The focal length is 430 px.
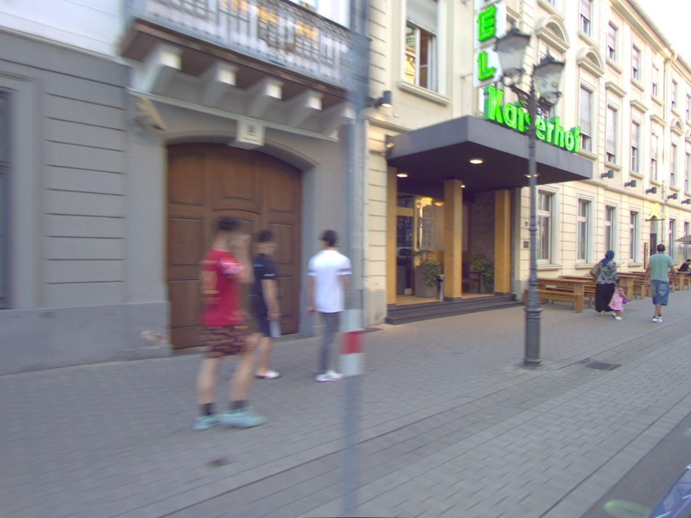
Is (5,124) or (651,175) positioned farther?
(651,175)

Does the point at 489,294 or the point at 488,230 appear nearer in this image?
the point at 489,294

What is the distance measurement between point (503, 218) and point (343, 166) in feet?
19.9

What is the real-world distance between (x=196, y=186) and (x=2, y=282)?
9.12 ft

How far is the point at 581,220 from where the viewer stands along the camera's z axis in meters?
14.7

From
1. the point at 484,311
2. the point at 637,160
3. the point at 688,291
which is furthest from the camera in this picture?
the point at 637,160

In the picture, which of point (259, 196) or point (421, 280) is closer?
point (259, 196)

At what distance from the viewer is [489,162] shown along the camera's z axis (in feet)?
30.7

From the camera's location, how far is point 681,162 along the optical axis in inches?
894

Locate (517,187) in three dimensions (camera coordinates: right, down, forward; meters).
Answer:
(4.97, -1.99, 12.25)

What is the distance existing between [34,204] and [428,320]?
23.0ft

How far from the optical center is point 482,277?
1267 centimetres

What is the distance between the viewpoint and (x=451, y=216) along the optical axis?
35.0 feet

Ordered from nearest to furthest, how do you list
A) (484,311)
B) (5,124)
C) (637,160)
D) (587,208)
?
(5,124) → (484,311) → (587,208) → (637,160)

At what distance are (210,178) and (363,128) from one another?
218 inches

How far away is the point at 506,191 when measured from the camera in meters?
12.1

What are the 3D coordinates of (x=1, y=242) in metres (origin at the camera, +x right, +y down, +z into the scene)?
(-3.97, -0.18, 5.06)

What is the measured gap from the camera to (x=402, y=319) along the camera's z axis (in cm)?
885

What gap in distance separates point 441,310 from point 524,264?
13.3 feet

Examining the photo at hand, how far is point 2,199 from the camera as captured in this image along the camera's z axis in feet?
16.6

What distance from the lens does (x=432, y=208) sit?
12.2m

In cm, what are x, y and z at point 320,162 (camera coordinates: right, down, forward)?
(-46, -170, 786)

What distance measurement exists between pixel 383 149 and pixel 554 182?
13.3m
